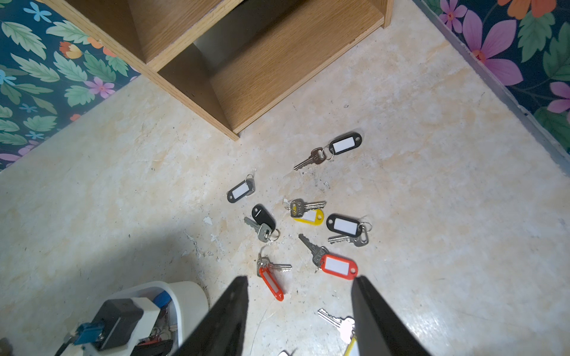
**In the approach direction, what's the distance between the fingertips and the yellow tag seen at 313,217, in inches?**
6.7 in

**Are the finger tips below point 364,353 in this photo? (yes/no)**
No

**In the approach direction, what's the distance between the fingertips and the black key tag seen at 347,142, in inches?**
8.7 in

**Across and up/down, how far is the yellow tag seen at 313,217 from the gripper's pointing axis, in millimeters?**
Right 30 mm and down 91 mm

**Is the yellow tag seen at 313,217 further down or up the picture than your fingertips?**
Up

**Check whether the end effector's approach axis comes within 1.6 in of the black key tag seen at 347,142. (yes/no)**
No

